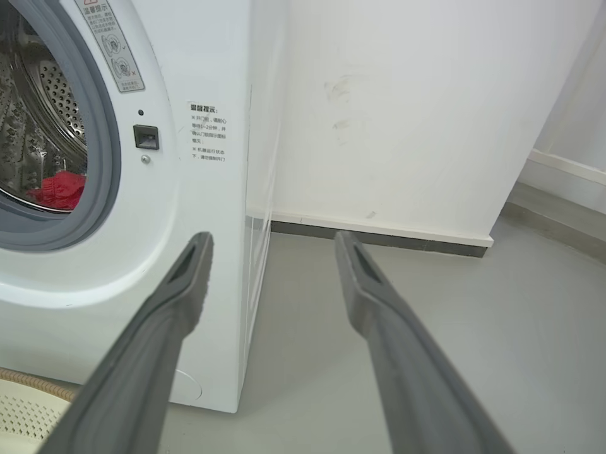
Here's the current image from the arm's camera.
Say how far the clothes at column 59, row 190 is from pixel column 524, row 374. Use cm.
98.7 cm
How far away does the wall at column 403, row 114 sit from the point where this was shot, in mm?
838 mm
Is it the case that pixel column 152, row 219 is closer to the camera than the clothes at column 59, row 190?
Yep
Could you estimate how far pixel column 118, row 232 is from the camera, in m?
0.344 m
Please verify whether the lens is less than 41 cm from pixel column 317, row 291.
Nope
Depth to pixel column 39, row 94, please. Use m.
0.627 m
